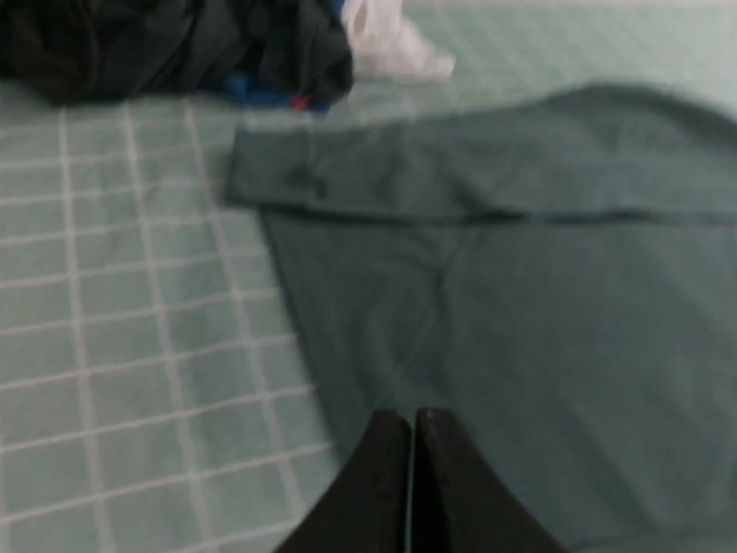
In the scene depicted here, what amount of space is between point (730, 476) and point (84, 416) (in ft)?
1.21

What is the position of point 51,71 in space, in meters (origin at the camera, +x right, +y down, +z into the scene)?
(-0.240, -0.156, 0.542)

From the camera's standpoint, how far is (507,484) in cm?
38.1

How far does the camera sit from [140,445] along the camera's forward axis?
0.38m

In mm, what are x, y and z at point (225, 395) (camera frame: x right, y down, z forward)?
(-83, 69, 404)

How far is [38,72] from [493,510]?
0.56 m

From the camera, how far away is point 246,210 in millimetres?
509

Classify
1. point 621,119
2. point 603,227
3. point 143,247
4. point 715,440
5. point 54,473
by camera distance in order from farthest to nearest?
1. point 621,119
2. point 603,227
3. point 143,247
4. point 715,440
5. point 54,473

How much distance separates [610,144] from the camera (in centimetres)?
61.0

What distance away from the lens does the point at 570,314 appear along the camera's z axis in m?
0.47

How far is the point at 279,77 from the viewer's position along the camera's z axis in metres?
0.59

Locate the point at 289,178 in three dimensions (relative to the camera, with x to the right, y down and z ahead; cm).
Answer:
(-6.0, -7.4, 52.8)

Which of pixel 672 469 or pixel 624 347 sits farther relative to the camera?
pixel 624 347

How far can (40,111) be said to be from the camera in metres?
0.56

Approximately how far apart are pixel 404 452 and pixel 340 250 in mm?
395

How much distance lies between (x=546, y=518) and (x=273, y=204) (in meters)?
0.28

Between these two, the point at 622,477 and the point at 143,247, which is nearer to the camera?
the point at 622,477

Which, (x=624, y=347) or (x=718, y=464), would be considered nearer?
(x=718, y=464)

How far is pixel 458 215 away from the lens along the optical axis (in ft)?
1.72

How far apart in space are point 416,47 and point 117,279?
383 millimetres

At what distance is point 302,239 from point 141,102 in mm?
204

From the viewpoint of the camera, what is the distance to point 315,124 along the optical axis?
0.59 meters

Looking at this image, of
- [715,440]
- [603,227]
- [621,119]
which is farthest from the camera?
[621,119]
